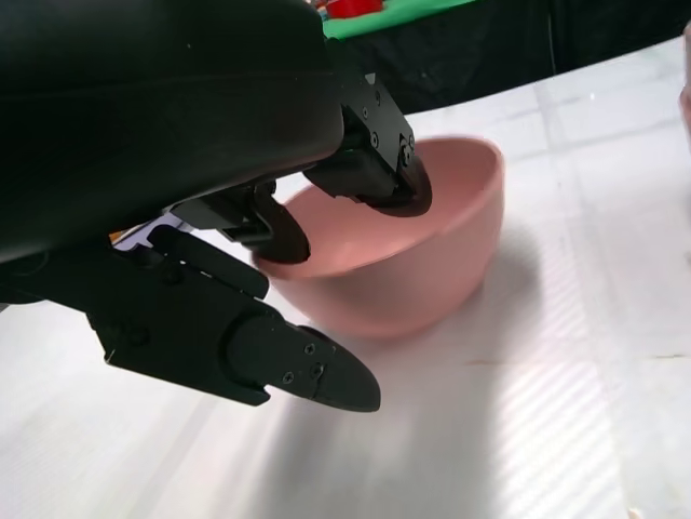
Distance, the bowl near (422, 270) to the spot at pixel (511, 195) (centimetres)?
14.3
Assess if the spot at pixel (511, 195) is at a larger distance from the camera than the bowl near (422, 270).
Yes.
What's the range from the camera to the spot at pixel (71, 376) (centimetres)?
28.7
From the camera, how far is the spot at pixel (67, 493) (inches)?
7.7
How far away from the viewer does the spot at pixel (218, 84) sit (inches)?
2.6
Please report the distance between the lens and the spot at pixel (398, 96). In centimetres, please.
71.8
